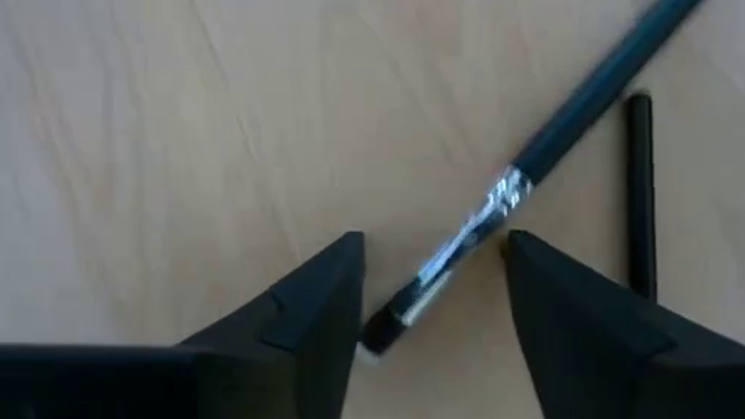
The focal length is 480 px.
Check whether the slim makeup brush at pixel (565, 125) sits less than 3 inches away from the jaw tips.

yes

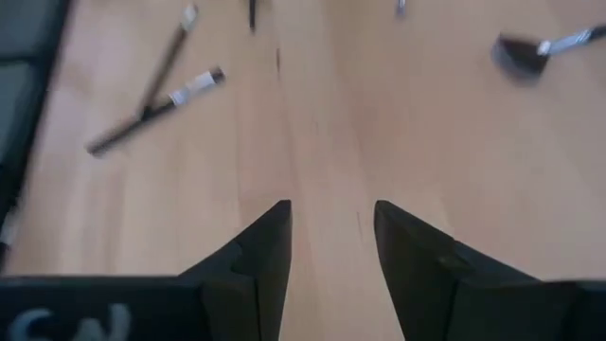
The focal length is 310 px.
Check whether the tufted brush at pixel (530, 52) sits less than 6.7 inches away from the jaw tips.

no

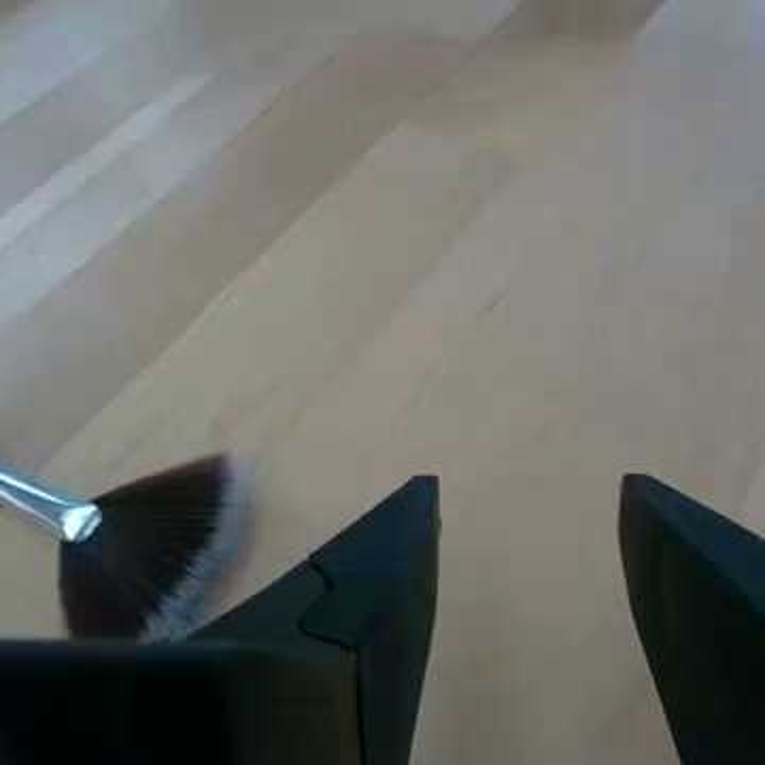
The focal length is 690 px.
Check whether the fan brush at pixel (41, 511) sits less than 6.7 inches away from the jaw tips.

yes

